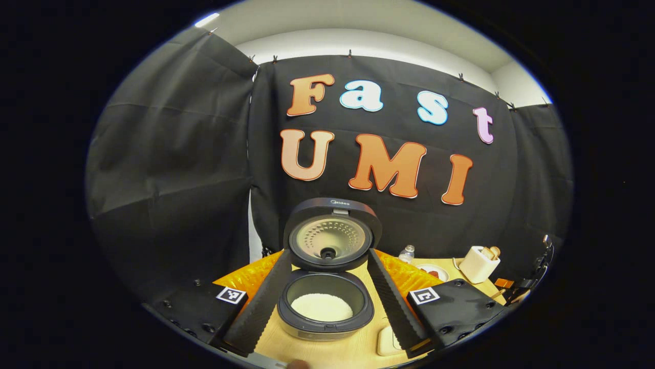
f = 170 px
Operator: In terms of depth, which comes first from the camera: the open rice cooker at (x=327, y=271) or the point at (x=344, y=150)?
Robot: Should be the open rice cooker at (x=327, y=271).
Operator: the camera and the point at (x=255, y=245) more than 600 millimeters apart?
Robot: Yes
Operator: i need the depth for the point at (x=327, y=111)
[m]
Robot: About 0.805 meters.
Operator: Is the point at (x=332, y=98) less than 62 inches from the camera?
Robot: Yes
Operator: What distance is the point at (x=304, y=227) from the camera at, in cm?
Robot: Roughly 34.7 centimeters.
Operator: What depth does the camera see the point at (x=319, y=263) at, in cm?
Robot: 39.1 centimeters.
